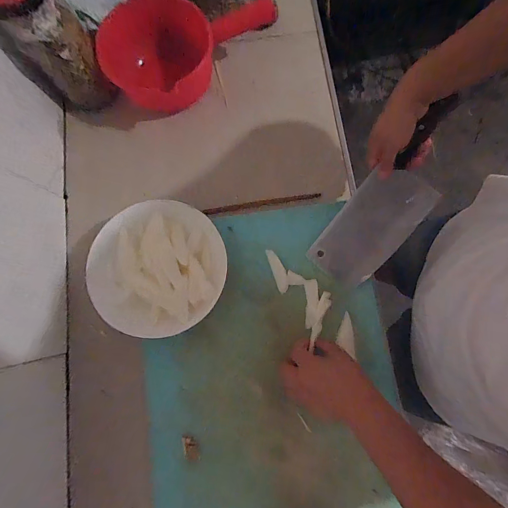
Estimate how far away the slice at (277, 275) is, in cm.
48.3
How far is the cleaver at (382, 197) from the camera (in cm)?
44.1
